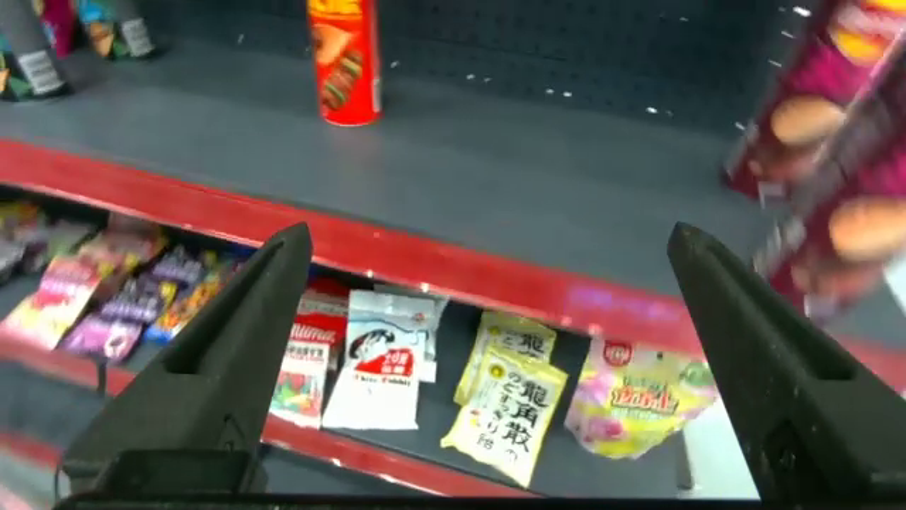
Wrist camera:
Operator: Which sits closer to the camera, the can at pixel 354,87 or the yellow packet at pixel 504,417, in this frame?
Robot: can
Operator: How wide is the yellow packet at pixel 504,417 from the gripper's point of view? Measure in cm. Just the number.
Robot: 11.9
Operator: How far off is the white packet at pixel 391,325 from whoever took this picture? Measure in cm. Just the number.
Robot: 75.3
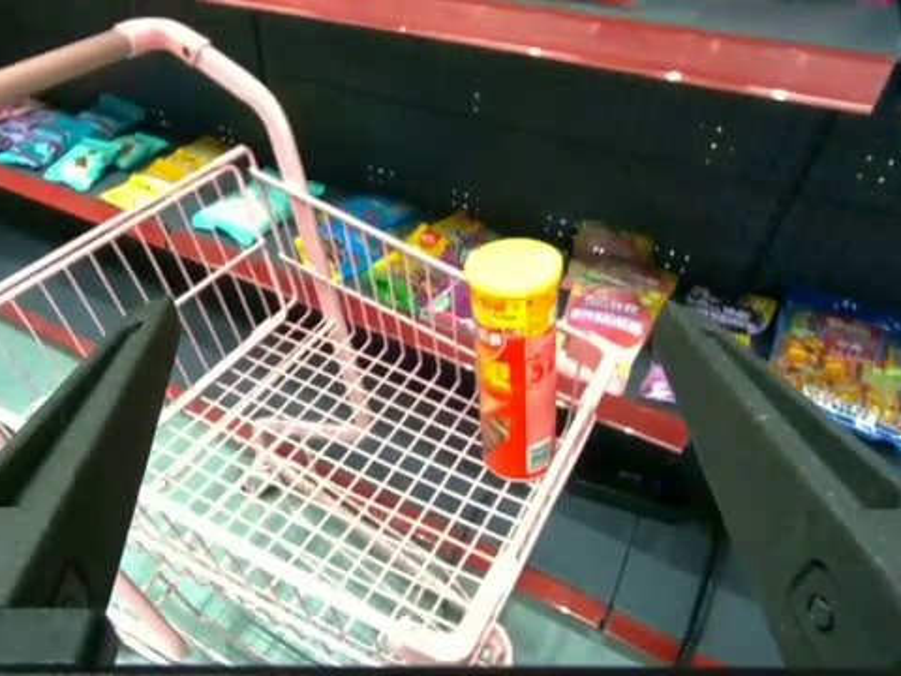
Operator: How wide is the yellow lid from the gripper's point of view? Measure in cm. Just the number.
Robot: 7.0
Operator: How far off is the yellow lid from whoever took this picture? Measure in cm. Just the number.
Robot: 44.8
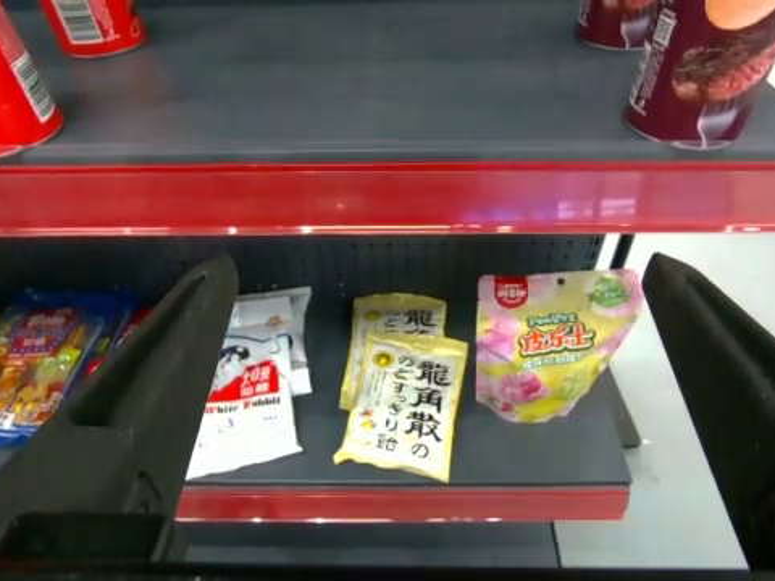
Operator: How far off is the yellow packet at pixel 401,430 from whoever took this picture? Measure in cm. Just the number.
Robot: 61.9
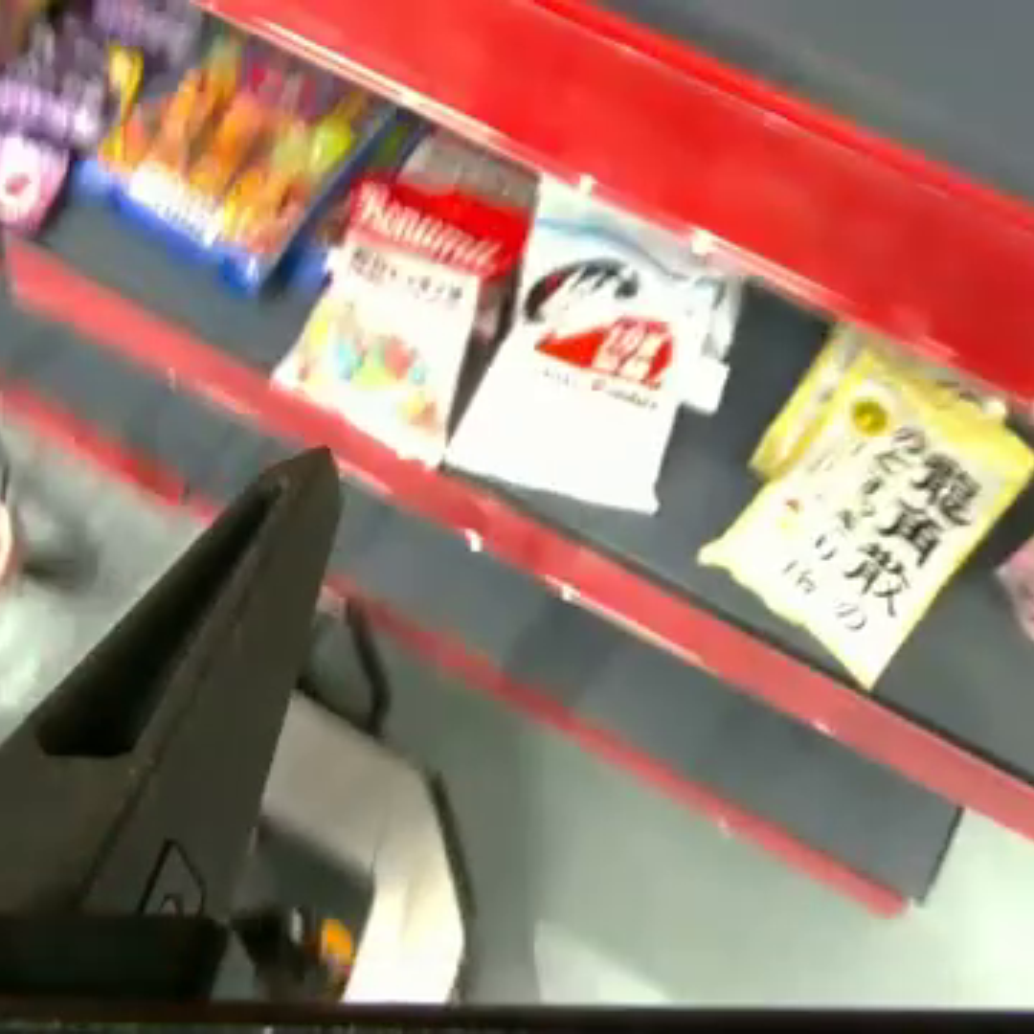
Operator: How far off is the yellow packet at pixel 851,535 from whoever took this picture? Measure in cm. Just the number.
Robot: 58.5
